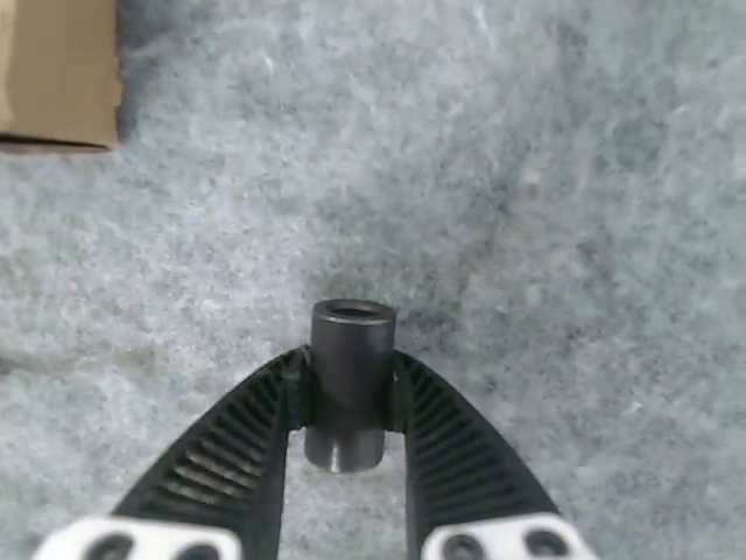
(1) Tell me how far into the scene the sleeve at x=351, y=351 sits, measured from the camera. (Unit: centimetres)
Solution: 11.2
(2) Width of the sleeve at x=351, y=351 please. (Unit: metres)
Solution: 0.017
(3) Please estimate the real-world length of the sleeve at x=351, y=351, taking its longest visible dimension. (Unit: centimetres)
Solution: 3.9
